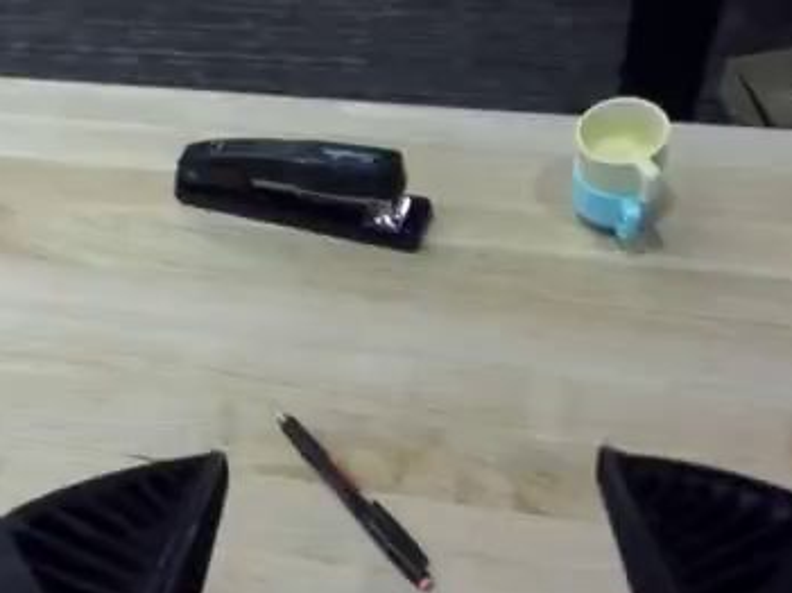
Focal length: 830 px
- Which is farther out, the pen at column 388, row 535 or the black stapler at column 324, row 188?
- That would be the black stapler.
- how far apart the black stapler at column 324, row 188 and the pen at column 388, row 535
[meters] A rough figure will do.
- I'd say 0.23 m.
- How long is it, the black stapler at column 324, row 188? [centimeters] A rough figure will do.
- Probably 17 cm.
